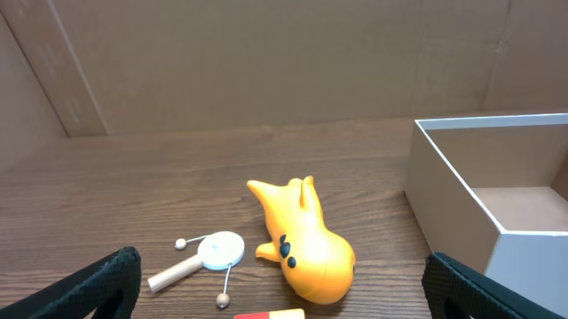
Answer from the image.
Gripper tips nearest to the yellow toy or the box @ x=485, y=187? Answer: yellow toy
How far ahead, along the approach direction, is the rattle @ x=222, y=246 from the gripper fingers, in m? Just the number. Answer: 0.17
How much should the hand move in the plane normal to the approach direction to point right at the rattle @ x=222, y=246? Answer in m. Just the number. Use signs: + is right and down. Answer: (-0.07, 0.15)
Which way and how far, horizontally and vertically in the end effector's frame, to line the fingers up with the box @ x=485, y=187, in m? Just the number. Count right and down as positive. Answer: (0.26, 0.12)
